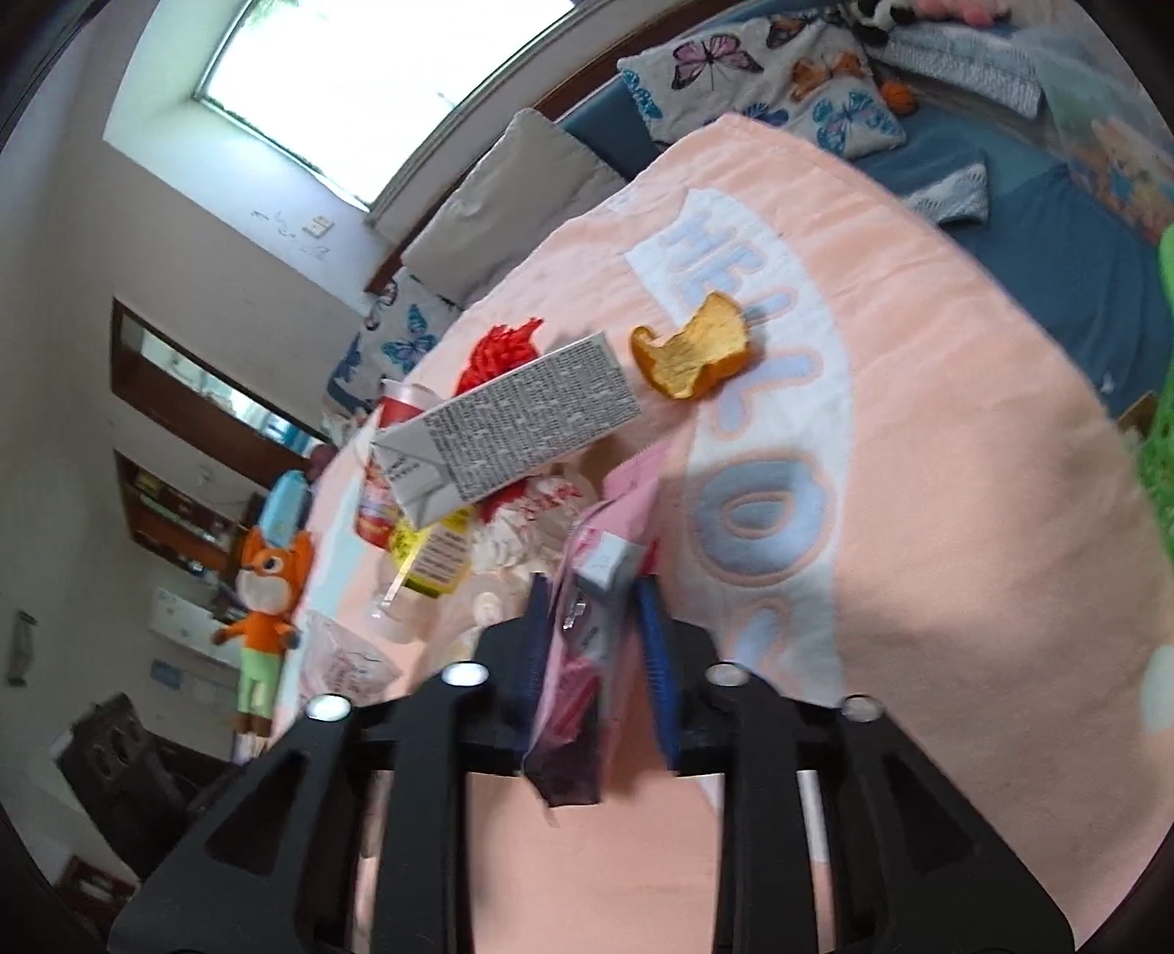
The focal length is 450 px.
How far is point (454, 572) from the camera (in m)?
0.255
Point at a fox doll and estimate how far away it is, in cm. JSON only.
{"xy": [268, 587], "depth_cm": 52.9}
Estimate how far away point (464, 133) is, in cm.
141.6
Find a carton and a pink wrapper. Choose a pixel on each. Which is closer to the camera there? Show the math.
Carton: pixel (513, 425), depth ~ 18.1 cm
Pink wrapper: pixel (587, 609), depth ~ 11.8 cm
Depths: 11.8 < 18.1
Answer: pink wrapper
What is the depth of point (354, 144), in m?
1.457
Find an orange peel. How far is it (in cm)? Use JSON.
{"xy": [693, 348], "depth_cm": 21.1}
